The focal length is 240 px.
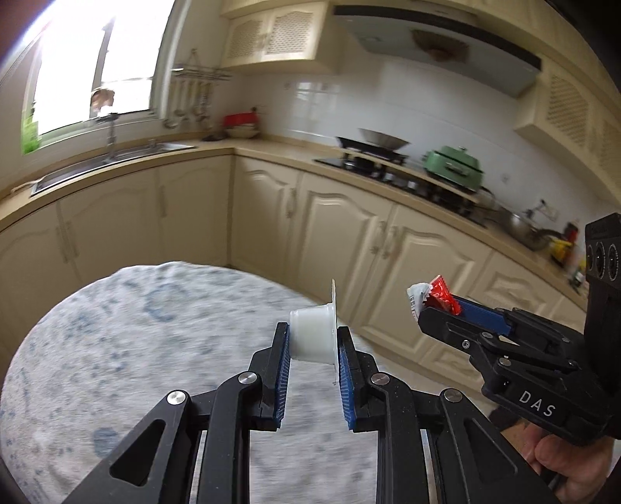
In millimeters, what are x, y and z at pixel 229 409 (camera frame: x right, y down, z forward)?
(-24, 40, 62)

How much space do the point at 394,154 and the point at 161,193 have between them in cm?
93.4

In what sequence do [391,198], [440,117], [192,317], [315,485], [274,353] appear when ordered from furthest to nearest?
[440,117]
[391,198]
[192,317]
[315,485]
[274,353]

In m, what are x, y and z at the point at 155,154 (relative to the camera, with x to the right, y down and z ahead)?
(-0.622, -0.475, 0.760)

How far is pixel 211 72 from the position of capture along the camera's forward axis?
1.09 m

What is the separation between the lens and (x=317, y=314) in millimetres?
119

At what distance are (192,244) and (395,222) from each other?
2.972 ft

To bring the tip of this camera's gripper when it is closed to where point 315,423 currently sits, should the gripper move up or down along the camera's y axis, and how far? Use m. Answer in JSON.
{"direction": "down", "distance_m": 0.118}

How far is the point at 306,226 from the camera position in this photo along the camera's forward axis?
1.06m

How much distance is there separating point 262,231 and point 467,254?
36.19 inches

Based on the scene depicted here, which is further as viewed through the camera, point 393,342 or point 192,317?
point 393,342

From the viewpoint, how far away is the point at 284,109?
4.535 ft

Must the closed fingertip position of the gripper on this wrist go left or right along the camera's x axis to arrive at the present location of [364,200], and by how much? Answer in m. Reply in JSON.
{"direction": "right", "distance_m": 0.195}

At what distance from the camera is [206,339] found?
0.28 metres

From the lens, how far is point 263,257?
1270 millimetres

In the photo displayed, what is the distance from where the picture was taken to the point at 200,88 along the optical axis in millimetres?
1116

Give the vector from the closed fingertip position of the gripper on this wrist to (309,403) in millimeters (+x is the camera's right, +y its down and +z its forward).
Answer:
(-2, 103, 108)

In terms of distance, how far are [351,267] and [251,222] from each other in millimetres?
550

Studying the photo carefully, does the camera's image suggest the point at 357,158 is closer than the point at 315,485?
No

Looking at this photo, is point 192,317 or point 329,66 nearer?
point 192,317

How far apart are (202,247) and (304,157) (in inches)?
26.01

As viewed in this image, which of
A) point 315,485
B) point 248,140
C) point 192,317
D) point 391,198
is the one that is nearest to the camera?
point 315,485

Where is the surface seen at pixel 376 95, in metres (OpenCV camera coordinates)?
(0.359, -1.001, 1.095)

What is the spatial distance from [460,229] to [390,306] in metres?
0.45

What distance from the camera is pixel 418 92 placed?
976 mm

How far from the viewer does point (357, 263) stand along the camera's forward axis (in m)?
1.02

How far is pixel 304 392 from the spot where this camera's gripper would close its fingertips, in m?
0.15
